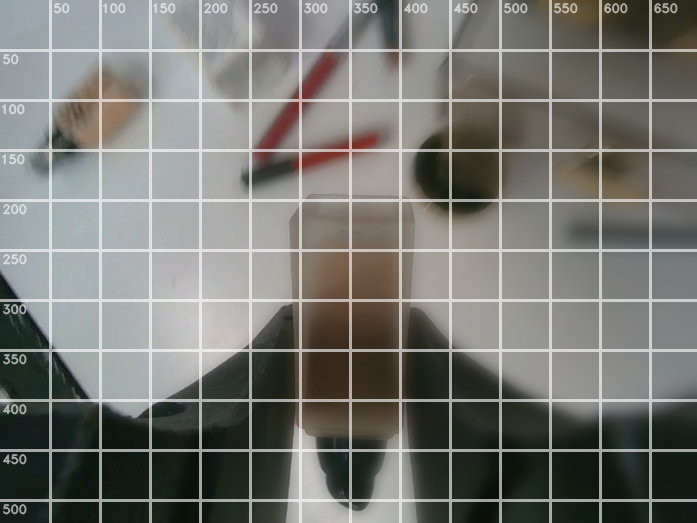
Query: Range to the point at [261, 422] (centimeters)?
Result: 8.1 cm.
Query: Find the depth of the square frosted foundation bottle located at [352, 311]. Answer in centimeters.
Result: 12.2 cm.
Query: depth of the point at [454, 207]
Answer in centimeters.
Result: 27.2 cm.
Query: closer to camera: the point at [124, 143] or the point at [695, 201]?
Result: The point at [695, 201].
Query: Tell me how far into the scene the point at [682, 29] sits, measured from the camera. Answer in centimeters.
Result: 26.6 cm.
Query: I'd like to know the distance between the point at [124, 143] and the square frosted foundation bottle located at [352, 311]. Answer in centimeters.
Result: 30.9 cm.
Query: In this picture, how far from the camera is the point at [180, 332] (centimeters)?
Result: 34.4 cm.
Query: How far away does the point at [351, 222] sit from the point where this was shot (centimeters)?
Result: 11.7 cm.
